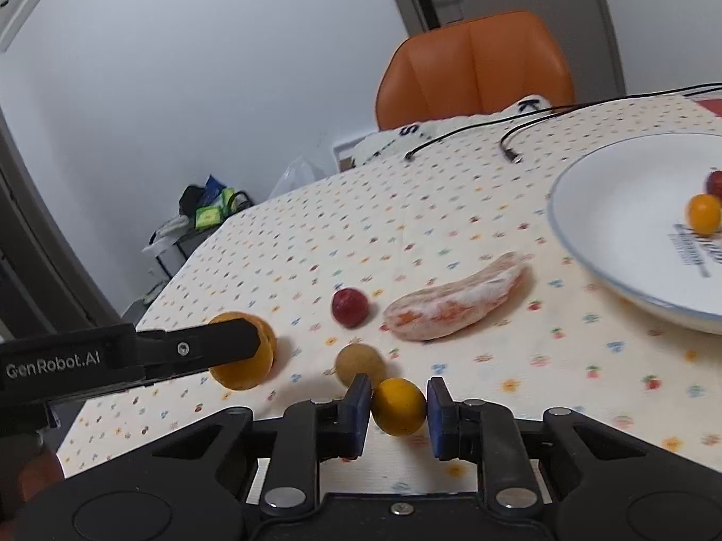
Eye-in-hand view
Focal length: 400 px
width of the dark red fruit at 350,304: 24 millimetres
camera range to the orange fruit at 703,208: 181 millimetres
